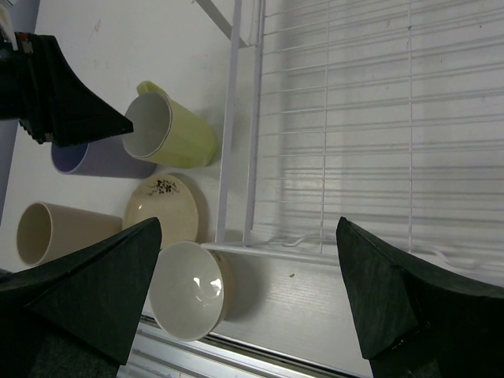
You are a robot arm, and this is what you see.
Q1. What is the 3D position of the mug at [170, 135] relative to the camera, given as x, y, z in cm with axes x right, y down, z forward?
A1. (-10.0, -5.9, 35.2)

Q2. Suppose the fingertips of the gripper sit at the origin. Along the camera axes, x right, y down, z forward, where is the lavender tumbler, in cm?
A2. (-20.5, -5.9, 27.0)

